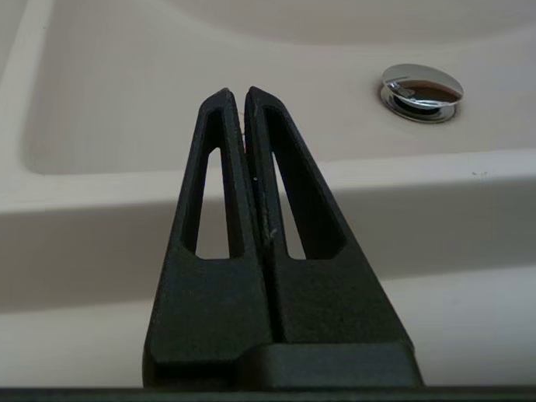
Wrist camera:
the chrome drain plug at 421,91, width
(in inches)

2.4 in.

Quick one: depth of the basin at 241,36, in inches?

18.5 in.

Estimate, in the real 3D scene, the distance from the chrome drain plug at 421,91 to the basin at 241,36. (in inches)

6.4 in.

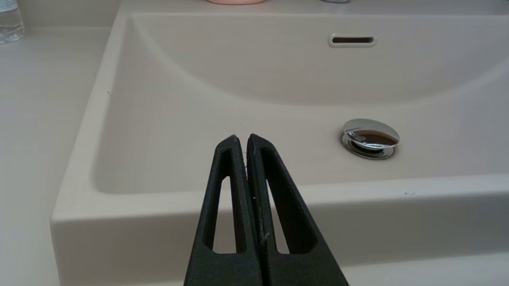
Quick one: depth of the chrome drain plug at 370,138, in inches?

16.4 in.

